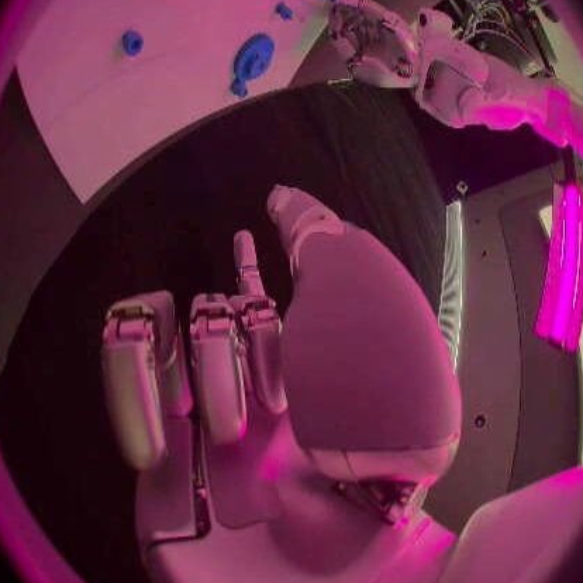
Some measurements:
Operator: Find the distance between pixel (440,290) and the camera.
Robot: roughly 141.0 cm
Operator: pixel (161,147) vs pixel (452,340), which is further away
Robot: pixel (452,340)
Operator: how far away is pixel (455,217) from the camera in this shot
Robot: roughly 179.1 cm
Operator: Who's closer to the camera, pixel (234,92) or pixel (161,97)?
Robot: pixel (161,97)
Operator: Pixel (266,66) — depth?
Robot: roughly 18.3 cm
